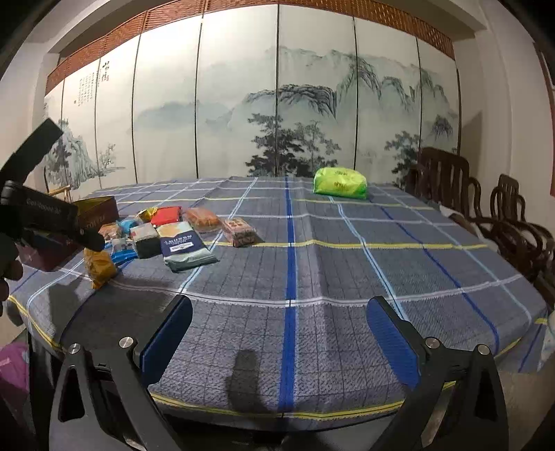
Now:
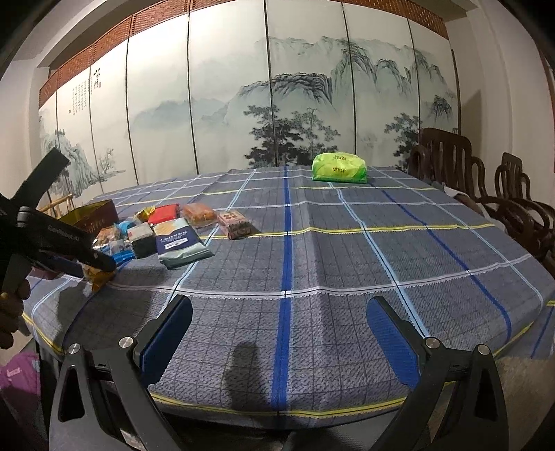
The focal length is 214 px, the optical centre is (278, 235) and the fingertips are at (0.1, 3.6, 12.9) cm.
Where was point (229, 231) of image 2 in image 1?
[234, 238]
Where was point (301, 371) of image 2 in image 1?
[307, 375]
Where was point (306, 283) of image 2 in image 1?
[309, 293]
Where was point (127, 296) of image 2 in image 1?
[130, 296]
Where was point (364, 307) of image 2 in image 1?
[363, 318]
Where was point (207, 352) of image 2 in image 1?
[215, 356]
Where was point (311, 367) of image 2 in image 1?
[316, 371]
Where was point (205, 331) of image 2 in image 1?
[213, 335]
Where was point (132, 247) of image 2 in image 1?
[134, 247]
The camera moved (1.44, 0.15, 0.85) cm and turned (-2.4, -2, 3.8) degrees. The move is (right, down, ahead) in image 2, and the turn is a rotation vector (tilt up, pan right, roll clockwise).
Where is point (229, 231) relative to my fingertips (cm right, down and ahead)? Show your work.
In image 1: (234, 238)
Lens distortion: small
With the camera's turn undone = (234, 238) rotated by (2.4, 2, -3.8) degrees = (242, 232)
Shift in x = 242 − 229 = 13 px
Pixels from centre = 242 − 278 = -36 px
Depth = (focal length × move right − pixels from centre × move ahead) / shift = (214 × 1.44 − (-36) × 0.85) / 13 = (308.16 − (-30.6)) / 13 = 338.76 / 13 = 26.1 cm
Right of the camera = (x − centre x) × depth / focal length = (229 − 278) × 26.1 / 214 = -6.0 cm
Down from the camera = (y − centre y) × depth / focal length = (231 − 235) × 26.1 / 214 = -0.5 cm
From the fingertips = (right, down, depth) − fingertips = (-6.0, -0.5, 26.1) − (0.1, 3.6, 12.9) = (-6.1, -4.1, 13.2) cm
Between the fingers? no
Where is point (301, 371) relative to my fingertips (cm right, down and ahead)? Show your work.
In image 1: (307, 375)
Lens distortion: too large to triangulate
Depth by eye ≈ 11.1 cm
Right of the camera ≈ 1.4 cm
Down from the camera ≈ 8.3 cm
From the fingertips = (right, down, depth) − fingertips = (1.4, 8.3, 11.1) − (0.1, 3.6, 12.9) = (1.3, 4.7, -1.8) cm
Between the fingers? no
